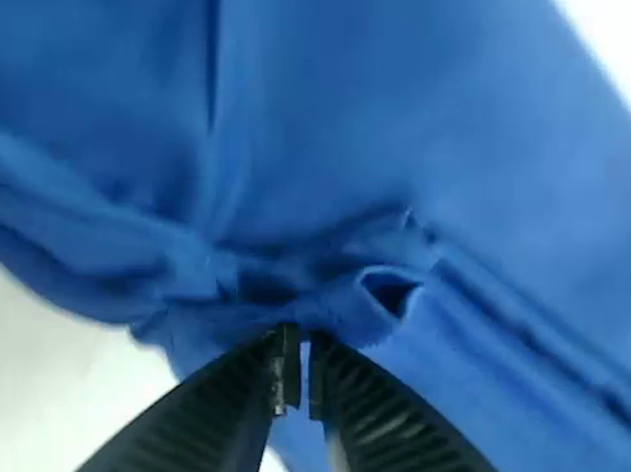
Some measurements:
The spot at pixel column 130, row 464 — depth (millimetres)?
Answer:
Approximately 86mm
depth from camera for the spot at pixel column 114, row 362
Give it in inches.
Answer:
Approximately 6.1in
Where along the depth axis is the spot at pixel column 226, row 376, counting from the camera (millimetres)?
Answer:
Approximately 111mm
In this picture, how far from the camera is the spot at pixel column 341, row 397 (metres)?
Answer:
Approximately 0.105m
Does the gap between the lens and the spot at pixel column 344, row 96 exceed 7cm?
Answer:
Yes
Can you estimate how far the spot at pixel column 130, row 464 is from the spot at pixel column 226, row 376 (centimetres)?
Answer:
Approximately 2.7cm
